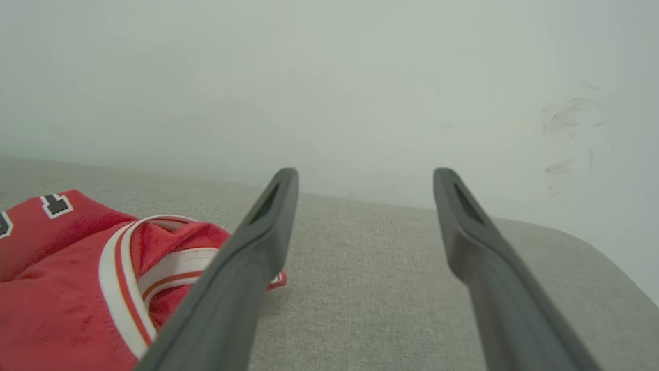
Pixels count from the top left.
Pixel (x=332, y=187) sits 618 millimeters from the camera.
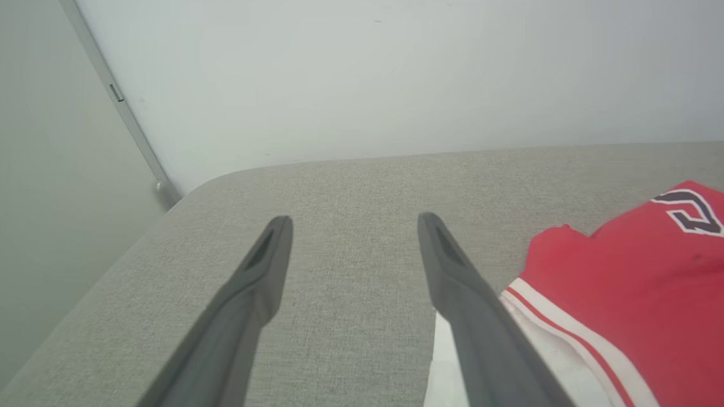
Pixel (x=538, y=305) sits 210 millimeters from the camera.
